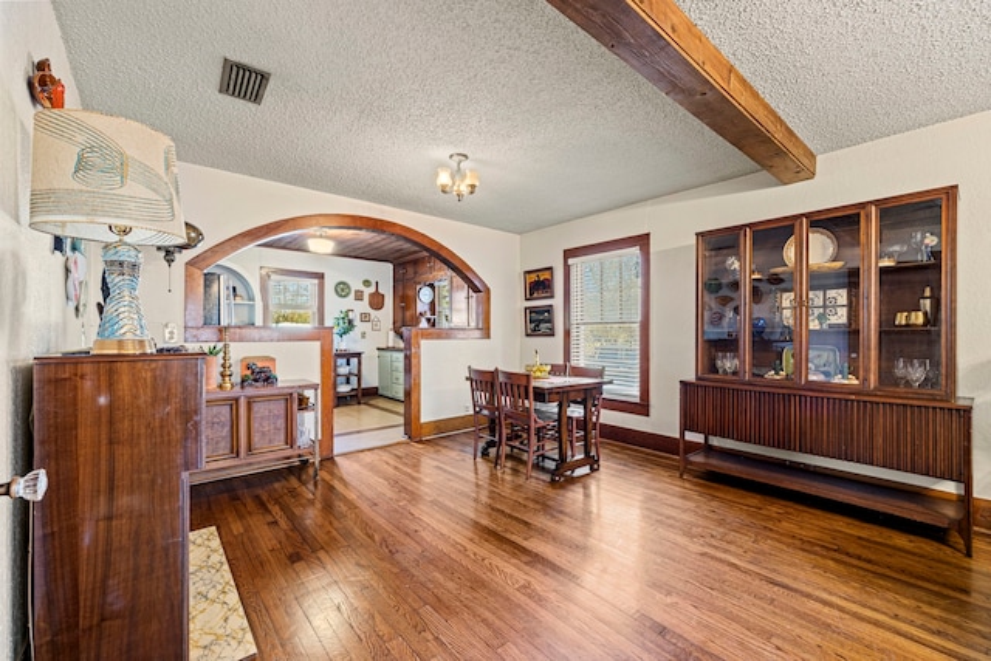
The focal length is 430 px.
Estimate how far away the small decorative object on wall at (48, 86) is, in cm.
151.6
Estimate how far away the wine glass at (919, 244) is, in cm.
271.5
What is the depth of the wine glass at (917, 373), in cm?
270.9
